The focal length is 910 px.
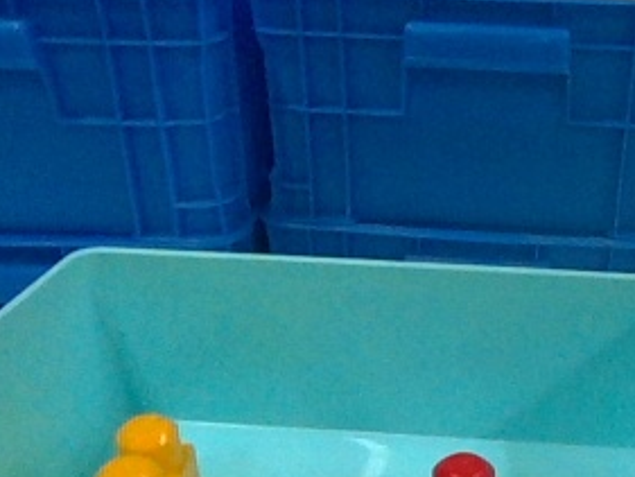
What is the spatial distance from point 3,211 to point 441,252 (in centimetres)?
28.8

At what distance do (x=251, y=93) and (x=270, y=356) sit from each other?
23.1cm

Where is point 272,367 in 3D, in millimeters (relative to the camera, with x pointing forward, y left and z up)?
(482, 23, -68)

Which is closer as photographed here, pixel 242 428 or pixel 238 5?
pixel 242 428

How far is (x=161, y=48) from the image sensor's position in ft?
1.928

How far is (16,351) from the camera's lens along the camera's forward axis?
41.9cm

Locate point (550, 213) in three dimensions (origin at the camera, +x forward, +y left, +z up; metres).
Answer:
(0.617, -0.159, 0.018)

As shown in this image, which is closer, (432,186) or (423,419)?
(423,419)

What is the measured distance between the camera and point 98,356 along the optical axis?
48.5 centimetres

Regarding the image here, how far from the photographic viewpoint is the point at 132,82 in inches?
23.55

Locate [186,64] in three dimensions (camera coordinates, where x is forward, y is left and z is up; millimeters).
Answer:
(592, 75, 102)

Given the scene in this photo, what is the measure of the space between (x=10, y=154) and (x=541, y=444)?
0.383 m

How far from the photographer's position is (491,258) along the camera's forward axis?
627 millimetres

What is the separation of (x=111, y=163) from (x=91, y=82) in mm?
51

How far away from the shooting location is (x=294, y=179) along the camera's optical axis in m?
0.646

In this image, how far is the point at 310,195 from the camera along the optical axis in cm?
64.6

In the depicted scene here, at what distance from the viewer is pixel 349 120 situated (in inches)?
24.47

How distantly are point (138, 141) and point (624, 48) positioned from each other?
30.9cm

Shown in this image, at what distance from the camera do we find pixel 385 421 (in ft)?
1.564

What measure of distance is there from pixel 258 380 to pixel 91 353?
3.26 inches

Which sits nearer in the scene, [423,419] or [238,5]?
[423,419]
